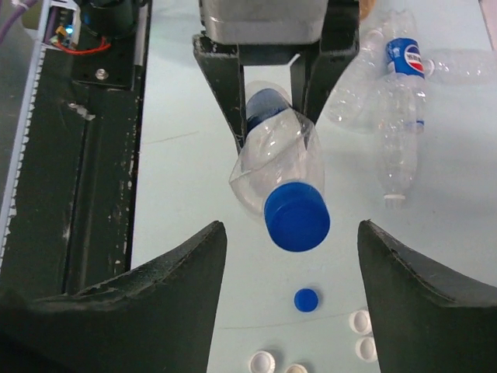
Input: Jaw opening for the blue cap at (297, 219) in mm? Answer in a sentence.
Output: It measures about 28 millimetres.
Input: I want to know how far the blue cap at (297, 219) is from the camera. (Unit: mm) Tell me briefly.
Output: Somewhere near 150 millimetres.
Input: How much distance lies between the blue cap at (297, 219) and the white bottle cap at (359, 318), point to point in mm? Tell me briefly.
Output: Roughly 359 millimetres in a straight line.
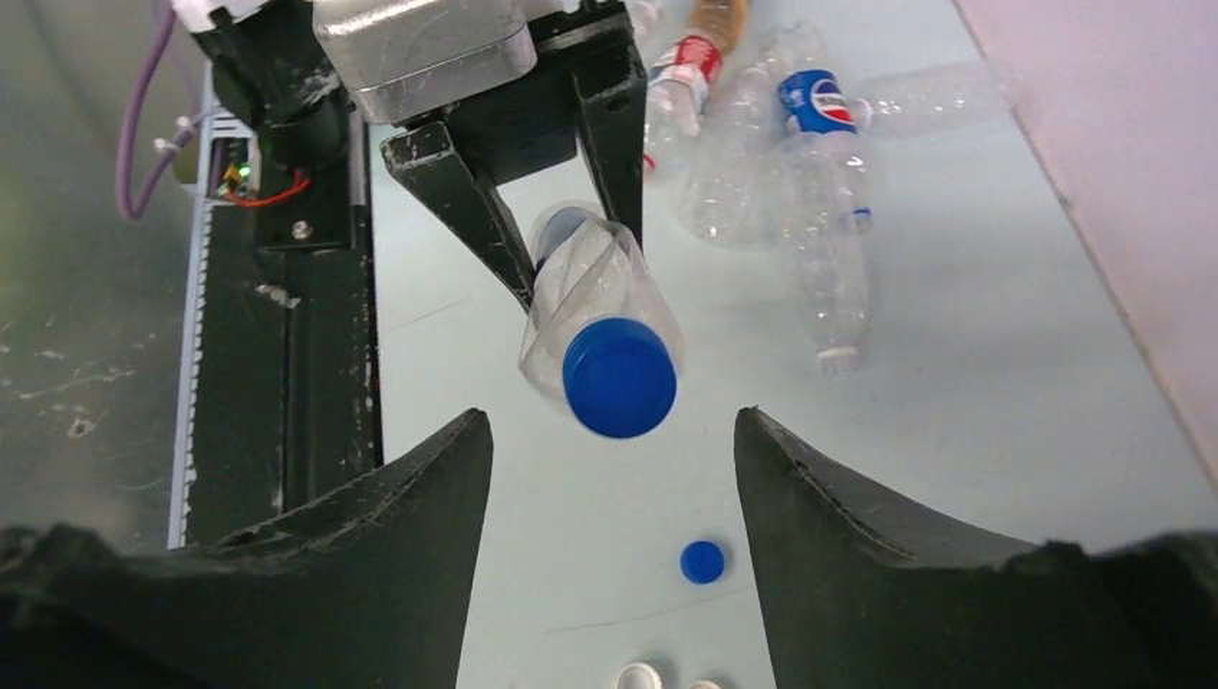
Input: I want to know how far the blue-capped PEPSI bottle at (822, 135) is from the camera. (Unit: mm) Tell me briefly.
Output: Somewhere near 576 millimetres.
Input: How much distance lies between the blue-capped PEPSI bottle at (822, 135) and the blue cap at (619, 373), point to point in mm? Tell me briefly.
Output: Roughly 506 millimetres in a straight line.
